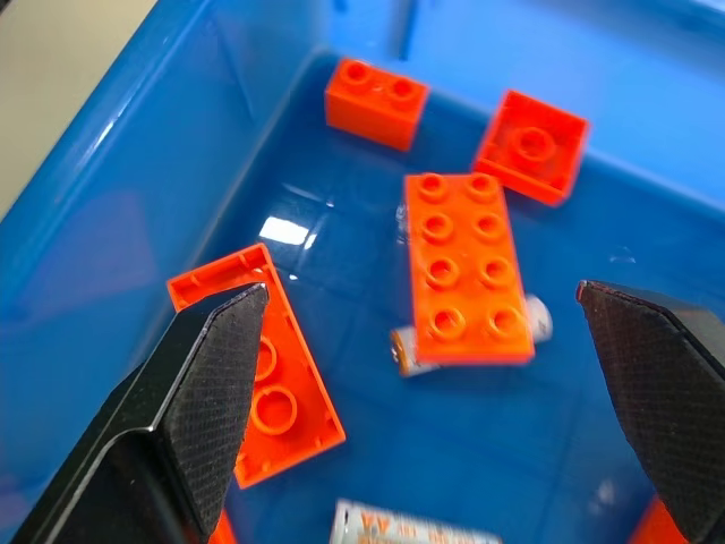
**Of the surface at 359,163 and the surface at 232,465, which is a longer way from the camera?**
the surface at 359,163

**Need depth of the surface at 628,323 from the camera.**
about 8.2 cm

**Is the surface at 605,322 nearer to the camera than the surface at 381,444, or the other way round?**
the surface at 605,322

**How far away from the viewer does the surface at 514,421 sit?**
about 14.0 cm

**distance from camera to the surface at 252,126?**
about 15.5 cm

